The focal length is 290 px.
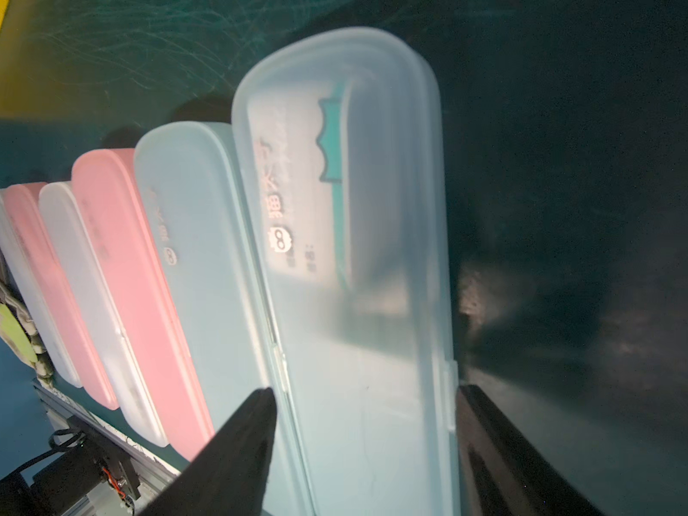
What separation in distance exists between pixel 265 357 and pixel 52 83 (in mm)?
234

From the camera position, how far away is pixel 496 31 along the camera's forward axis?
7.3 cm

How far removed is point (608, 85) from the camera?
0.065 metres

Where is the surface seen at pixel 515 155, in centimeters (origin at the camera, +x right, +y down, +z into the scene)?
(5.0, -2.8, 8.0)

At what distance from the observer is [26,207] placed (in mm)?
254

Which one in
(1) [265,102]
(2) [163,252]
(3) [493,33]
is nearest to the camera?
(3) [493,33]

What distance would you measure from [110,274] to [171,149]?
4.74 inches

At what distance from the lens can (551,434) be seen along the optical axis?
103mm

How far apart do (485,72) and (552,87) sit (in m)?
0.018

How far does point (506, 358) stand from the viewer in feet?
0.334

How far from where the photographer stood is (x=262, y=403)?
10.0 centimetres

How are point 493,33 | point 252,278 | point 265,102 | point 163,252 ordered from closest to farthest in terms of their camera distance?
1. point 493,33
2. point 265,102
3. point 252,278
4. point 163,252

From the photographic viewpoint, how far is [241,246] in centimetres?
13.2

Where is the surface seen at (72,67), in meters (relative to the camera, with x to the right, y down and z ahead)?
(-0.170, -0.112, 0.184)

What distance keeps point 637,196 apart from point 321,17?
10.9 cm

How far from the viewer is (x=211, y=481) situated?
0.069 m

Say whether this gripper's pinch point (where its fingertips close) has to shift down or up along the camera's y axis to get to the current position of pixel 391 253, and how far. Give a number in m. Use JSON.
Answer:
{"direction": "up", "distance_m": 0.047}

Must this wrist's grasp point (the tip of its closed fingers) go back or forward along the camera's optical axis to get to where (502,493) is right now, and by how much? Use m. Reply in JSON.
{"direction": "back", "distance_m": 0.033}

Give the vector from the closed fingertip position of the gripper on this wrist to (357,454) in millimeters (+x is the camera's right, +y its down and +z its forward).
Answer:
(1, 36, 36)

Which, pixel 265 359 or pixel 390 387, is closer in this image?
pixel 390 387

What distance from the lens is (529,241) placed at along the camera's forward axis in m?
0.086

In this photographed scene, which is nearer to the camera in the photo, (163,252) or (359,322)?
(359,322)

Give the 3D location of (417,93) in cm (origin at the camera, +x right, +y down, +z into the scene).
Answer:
(2.0, -4.2, 7.6)

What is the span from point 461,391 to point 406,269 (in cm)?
3.8

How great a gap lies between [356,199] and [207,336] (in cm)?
12.2

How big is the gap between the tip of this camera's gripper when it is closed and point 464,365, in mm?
45
